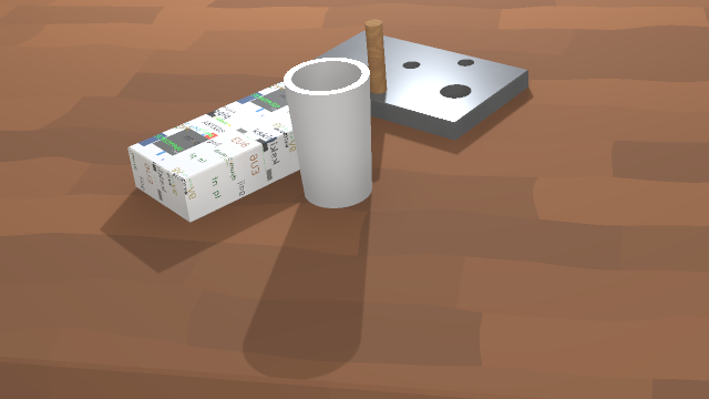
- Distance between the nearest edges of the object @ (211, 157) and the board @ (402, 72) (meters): 0.03 metres
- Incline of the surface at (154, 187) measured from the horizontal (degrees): 90 degrees
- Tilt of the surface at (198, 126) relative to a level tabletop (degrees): 0 degrees
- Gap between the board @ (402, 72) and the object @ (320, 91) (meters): 0.07 metres
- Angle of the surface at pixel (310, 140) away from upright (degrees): 3 degrees
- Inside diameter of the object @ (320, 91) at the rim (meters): 0.04 metres
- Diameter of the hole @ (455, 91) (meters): 0.02 metres
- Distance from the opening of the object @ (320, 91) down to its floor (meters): 0.07 metres
